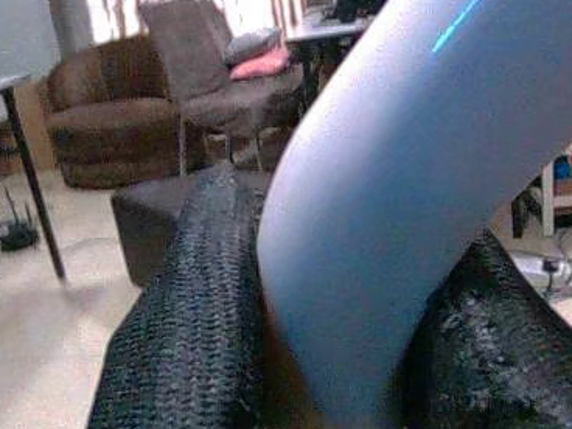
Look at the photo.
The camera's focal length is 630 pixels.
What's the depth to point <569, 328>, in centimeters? Approximately 6.6 cm
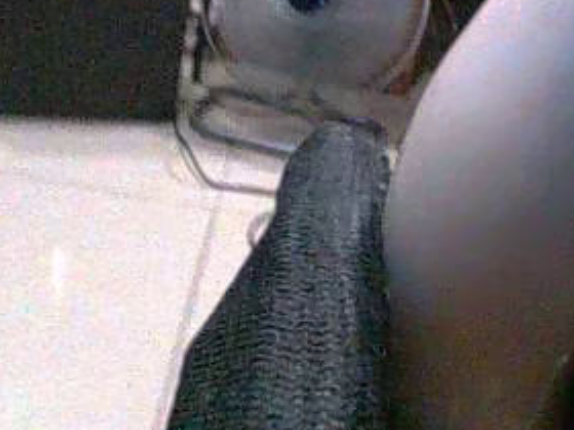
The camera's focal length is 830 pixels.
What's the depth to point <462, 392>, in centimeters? Approximately 7.2 cm
